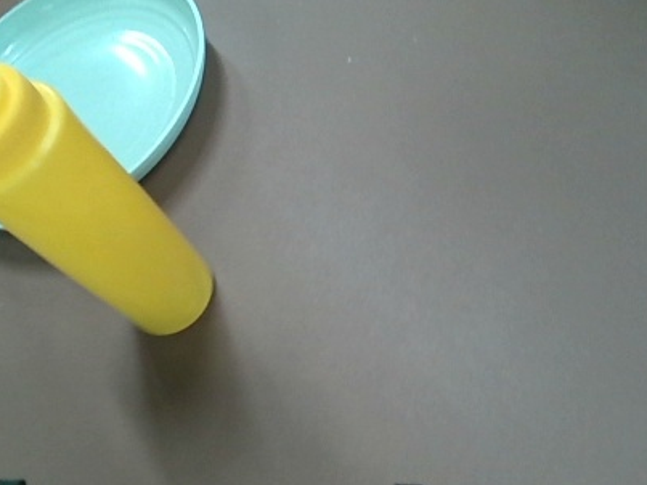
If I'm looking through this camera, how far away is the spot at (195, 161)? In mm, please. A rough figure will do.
350mm
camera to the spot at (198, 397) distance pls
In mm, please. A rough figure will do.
281mm
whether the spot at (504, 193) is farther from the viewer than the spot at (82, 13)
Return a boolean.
False
